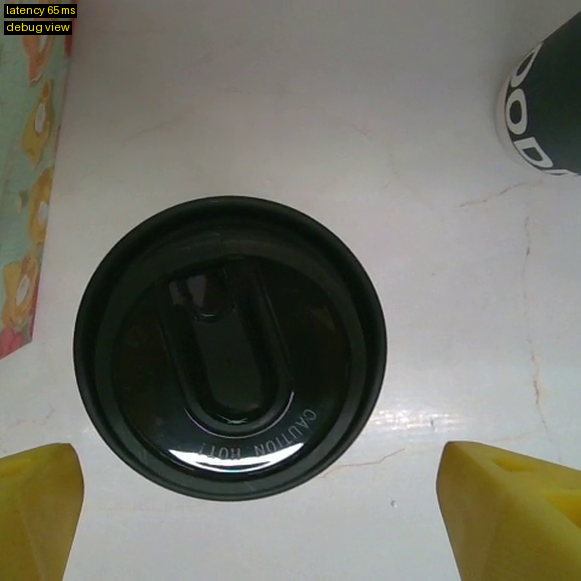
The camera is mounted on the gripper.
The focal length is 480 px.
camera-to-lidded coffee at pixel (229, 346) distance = 5 inches.
